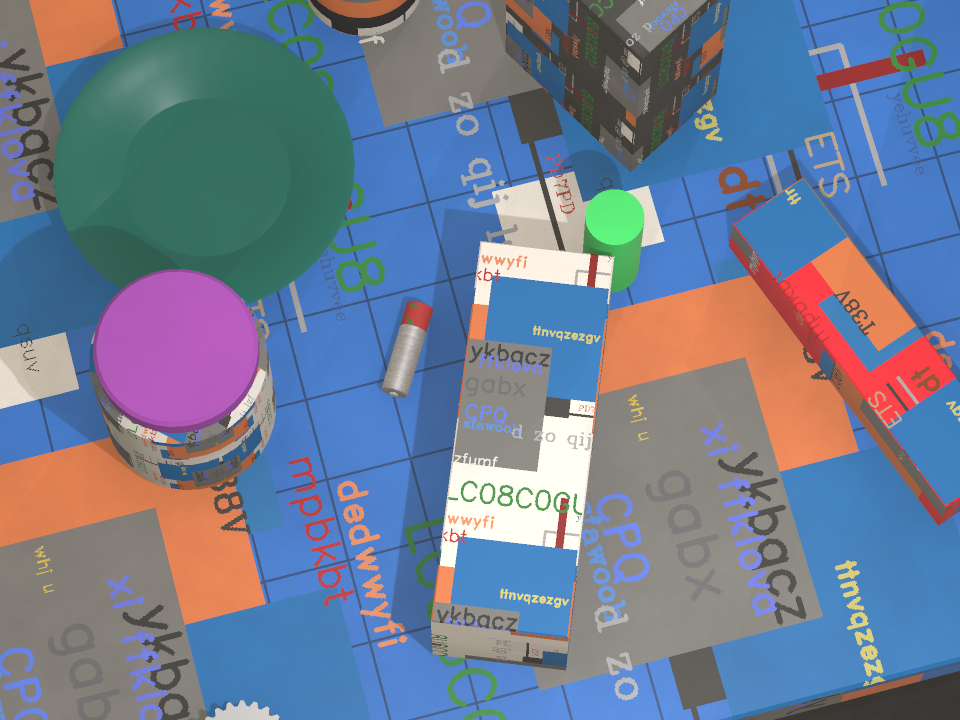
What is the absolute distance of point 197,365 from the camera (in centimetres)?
194.2

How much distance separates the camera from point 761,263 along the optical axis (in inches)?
80.28

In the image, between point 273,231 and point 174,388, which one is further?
point 273,231

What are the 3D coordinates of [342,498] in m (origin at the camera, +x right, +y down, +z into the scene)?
(-0.072, 0.072, 2.038)

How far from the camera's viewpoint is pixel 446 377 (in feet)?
6.751

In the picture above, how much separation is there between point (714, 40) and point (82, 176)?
34.5 cm

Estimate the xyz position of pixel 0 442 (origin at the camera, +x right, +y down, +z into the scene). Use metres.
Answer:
(-0.251, 0.043, 2.048)

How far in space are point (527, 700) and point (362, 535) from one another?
12.2 cm

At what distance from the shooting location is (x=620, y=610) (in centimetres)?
202.0

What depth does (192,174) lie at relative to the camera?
2087mm

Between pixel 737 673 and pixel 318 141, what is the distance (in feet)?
1.185

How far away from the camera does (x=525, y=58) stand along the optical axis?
2091 millimetres

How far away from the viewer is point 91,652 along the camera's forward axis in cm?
201.4

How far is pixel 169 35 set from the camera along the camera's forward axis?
2096 millimetres

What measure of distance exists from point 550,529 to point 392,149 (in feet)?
0.838

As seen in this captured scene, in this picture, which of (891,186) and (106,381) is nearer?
(106,381)

